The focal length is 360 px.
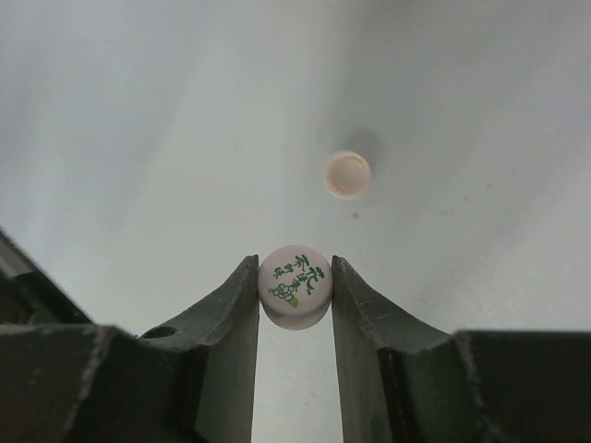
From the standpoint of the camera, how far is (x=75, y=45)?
32.2 cm

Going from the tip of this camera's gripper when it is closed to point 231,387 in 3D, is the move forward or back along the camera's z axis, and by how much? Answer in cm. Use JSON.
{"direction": "back", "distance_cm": 6.6}

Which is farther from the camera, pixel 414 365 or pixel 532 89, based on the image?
pixel 532 89

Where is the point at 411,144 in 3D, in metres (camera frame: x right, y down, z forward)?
(0.072, -0.051, 0.233)

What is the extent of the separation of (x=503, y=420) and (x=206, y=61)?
0.30m

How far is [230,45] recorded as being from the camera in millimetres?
268

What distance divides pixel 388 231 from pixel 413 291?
44 millimetres

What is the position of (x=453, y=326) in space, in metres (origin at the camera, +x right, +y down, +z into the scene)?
(0.103, 0.068, 0.239)

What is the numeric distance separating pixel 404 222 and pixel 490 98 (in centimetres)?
9.1

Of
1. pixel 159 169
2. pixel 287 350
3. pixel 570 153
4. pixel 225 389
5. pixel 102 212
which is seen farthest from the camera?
pixel 102 212

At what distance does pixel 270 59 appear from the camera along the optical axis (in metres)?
0.26

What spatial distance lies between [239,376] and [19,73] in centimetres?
41.2

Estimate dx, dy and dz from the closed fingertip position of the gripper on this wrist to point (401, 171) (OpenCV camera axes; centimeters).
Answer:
(6.8, -5.1, 8.8)

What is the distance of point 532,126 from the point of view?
0.683ft

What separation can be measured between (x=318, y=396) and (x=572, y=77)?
0.27 m

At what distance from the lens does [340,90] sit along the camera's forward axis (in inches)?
9.63

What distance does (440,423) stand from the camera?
4.0 centimetres

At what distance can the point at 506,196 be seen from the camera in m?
0.22

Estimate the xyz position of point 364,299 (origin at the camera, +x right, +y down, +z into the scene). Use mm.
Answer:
(17, 20, 96)

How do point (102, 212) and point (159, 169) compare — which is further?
point (102, 212)

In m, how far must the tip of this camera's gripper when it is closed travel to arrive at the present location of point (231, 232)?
0.15

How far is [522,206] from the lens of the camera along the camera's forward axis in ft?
0.71

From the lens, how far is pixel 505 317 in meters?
0.23

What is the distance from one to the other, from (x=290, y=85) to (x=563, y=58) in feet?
0.54

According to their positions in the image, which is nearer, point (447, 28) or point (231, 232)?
point (447, 28)

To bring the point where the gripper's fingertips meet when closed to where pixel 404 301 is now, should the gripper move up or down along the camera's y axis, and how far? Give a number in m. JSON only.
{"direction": "down", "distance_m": 0.037}

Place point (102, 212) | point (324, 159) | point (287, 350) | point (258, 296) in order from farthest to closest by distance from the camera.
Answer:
1. point (102, 212)
2. point (287, 350)
3. point (324, 159)
4. point (258, 296)
